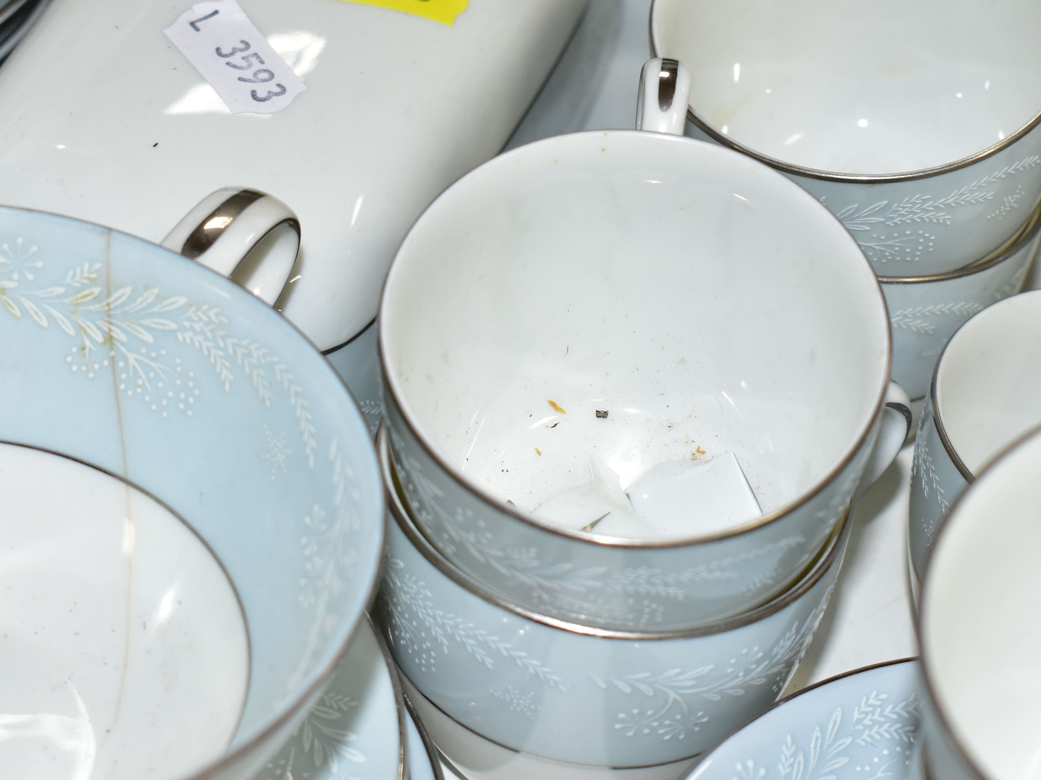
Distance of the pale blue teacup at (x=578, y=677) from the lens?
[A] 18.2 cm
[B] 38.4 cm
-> [B]
